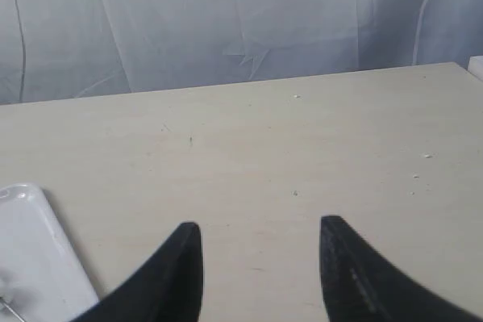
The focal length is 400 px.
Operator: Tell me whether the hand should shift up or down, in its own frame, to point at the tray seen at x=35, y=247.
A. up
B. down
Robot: B
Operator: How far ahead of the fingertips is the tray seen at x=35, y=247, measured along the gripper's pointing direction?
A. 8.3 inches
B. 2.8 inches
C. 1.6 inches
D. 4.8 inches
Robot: A
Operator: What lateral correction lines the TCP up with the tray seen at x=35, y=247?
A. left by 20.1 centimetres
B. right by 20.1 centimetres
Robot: A
